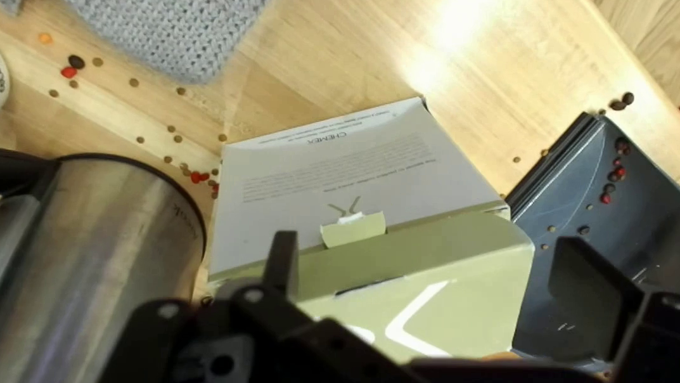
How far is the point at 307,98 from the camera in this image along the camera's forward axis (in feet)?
1.154

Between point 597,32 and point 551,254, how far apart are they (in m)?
0.214

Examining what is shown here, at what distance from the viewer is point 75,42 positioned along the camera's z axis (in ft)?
1.015

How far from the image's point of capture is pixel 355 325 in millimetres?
236

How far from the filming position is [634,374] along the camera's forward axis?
8.4 cm

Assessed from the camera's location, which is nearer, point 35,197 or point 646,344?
point 646,344

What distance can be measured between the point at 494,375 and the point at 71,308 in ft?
0.818

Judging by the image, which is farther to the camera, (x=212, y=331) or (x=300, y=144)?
(x=300, y=144)

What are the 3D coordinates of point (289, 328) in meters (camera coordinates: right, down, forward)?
(-0.011, 0.029, 0.097)

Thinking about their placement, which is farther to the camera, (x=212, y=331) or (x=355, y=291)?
(x=355, y=291)

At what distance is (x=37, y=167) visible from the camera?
1.037 feet

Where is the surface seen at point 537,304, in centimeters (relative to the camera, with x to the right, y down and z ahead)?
(21.6, 12.4, 50.8)

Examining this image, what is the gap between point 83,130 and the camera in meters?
0.342

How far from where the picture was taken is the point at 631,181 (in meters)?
0.430

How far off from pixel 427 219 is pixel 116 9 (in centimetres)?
21.8

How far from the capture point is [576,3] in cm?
34.2

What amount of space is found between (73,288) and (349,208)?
0.167 metres
